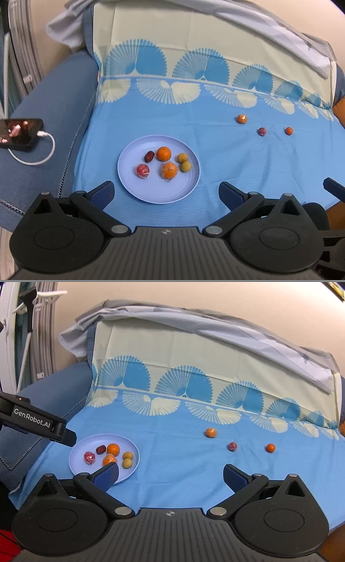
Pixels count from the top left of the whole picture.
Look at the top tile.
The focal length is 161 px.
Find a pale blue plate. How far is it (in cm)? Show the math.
Location: (131, 185)
Edge pixels: (116, 169), (200, 169)
Apparent span = 200 − 116 = 84 px
Real span ≈ 20.1 cm
Depth = focal length × real span ÷ apparent span = 161 × 20.1 ÷ 84 = 38.5 cm
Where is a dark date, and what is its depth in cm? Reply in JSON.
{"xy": [149, 156], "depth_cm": 40.2}
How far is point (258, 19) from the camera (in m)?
0.493
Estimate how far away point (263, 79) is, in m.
0.700
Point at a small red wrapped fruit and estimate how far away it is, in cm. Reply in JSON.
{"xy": [262, 131], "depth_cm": 52.1}
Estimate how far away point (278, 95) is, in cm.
76.6
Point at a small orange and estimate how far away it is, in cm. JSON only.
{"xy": [289, 130], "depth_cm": 54.2}
